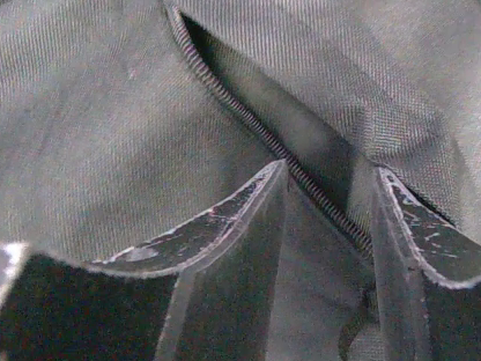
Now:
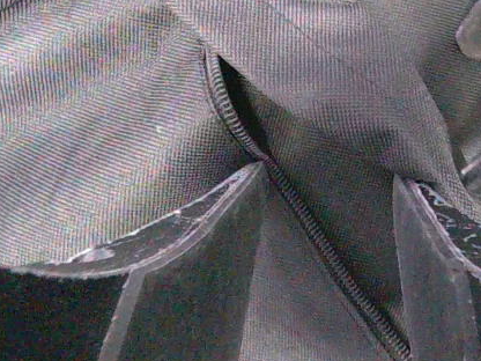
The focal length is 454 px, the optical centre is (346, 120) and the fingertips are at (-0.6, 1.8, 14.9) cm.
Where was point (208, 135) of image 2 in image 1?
[180, 85]
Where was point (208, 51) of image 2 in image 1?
[169, 8]
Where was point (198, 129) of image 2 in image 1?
[169, 79]
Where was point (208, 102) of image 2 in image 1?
[176, 54]
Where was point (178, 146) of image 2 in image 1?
[153, 97]
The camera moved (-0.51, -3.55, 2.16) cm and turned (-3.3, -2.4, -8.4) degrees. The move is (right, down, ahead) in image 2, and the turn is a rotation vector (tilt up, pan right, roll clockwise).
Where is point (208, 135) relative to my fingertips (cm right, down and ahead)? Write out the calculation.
In image 1: (180, 85)
Lens distortion: small
Without the rotation = (180, 85) rotated by (3.3, 2.4, 8.4) degrees = (209, 37)
Shift in y = 37 - 135 = -98 px
Pixels from centre = 37 - 120 = -83 px
Depth = (focal length * move down - pixels from centre * move ahead) / shift = (454 * (-3.55) - (-83) * 2.16) / (-98) = (-1611.7 - (-179.28)) / (-98) = -1432.42 / (-98) = 14.6 cm
Right of the camera = (x - centre x) * depth / focal length = (208 - 346) * 14.6 / 454 = -4.4 cm
Down from the camera = (y - centre y) * depth / focal length = (135 - 120) * 14.6 / 454 = 0.5 cm
Offset = (right, down, depth) - fingertips = (-4.4, 0.5, 14.6) - (-0.6, 1.8, 14.9) = (-3.8, -1.3, -0.3) cm
Between the fingers? maybe
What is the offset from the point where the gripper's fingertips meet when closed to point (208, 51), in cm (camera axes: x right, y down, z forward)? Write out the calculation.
In image 1: (169, 8)
Lens distortion: small
Without the rotation = (169, 8) rotated by (3.3, 2.4, 8.4) degrees = (208, -42)
Shift in y = -42 - 51 = -93 px
Pixels from centre = -42 - 120 = -162 px
Depth = (focal length * move down - pixels from centre * move ahead) / shift = (454 * (-3.55) - (-162) * 2.16) / (-93) = (-1611.7 - (-349.92)) / (-93) = -1261.78 / (-93) = 13.6 cm
Right of the camera = (x - centre x) * depth / focal length = (208 - 346) * 13.6 / 454 = -4.1 cm
Down from the camera = (y - centre y) * depth / focal length = (51 - 120) * 13.6 / 454 = -2.1 cm
Offset = (right, down, depth) - fingertips = (-4.1, -2.1, 13.6) - (-0.6, 1.8, 14.9) = (-3.5, -3.9, -1.3) cm
Between the fingers? no
